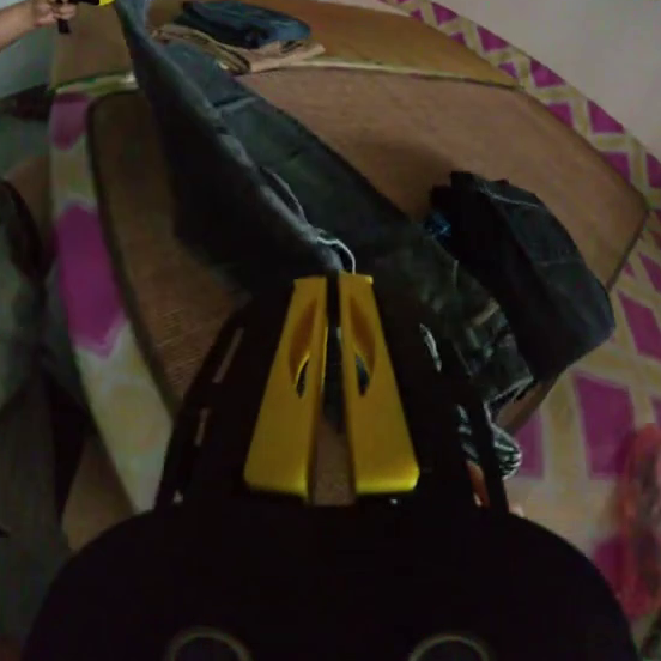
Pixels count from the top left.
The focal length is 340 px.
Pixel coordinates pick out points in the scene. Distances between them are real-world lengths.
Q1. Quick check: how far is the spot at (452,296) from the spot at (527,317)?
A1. about 131 mm

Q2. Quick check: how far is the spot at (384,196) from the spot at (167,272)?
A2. about 425 mm

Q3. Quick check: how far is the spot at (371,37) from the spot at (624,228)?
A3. about 1405 mm

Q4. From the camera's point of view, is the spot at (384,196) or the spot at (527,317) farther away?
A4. the spot at (384,196)

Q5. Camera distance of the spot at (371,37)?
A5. about 1204 mm

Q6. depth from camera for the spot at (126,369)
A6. about 394 mm

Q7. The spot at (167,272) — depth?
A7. about 463 mm

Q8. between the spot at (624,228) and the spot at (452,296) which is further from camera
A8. the spot at (624,228)

